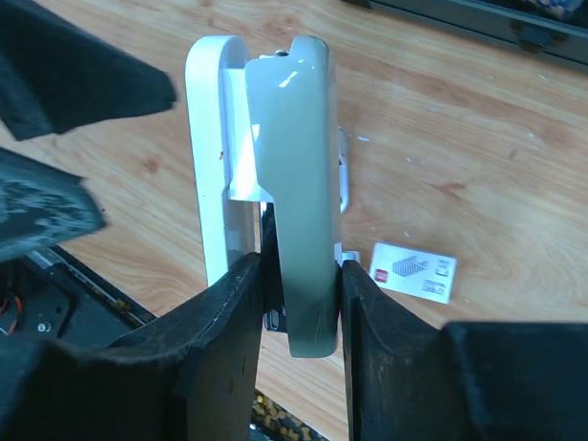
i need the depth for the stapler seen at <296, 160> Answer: About 10.9cm.
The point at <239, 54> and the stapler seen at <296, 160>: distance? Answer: About 3.2cm.
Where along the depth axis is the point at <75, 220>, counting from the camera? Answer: About 10.0cm.
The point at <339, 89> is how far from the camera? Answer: About 32.0cm.
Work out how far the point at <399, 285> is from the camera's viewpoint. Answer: About 27.3cm.
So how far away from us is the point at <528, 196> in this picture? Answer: About 26.2cm.
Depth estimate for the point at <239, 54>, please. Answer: About 11.0cm.
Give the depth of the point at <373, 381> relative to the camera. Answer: About 7.1cm.
